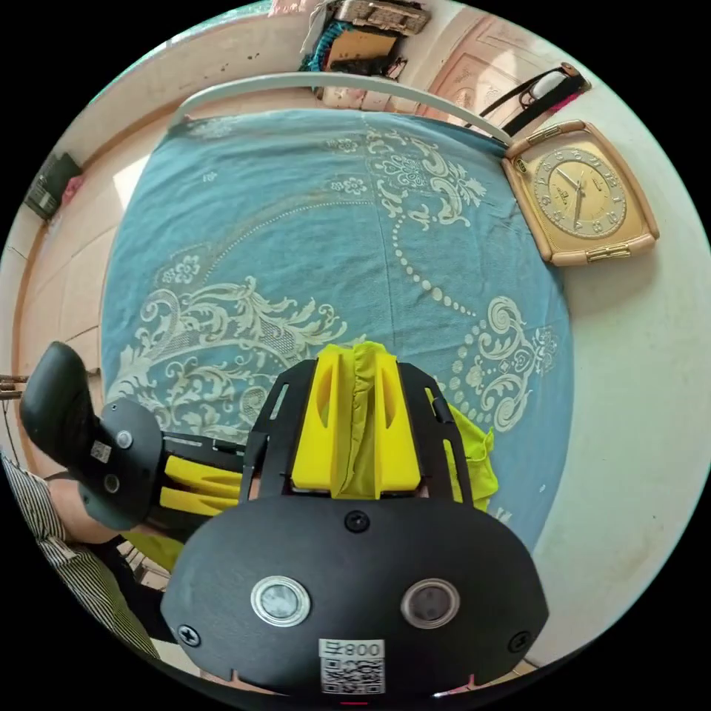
Estimate how far from the lens the spot at (347, 184) is.
roughly 334 millimetres
Estimate the distance from the camera to the spot at (481, 238).
roughly 403 millimetres
farther from camera: the spot at (259, 306) than the spot at (511, 486)?
no
I need the actual distance from the spot at (439, 363) to the spot at (347, 184), not the on-screen one.
roughly 404 millimetres
Estimate the true distance between the spot at (506, 458) and the spot at (517, 246).
roughly 587 millimetres
How much distance separates the camera from the spot at (439, 363)?
roughly 372 millimetres
How far is the spot at (259, 306) located from the spot at (481, 238)?
roughly 516 millimetres
The spot at (506, 458) is less than 300 millimetres from camera, true?
no
